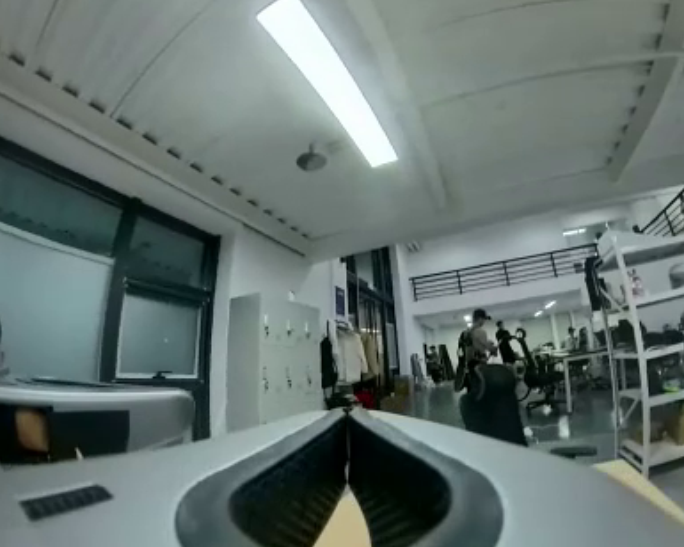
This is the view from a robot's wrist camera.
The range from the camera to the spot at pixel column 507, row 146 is 1.88 metres.
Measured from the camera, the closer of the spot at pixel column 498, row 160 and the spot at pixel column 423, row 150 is the spot at pixel column 423, row 150.
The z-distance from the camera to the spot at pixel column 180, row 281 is 2.32 metres.
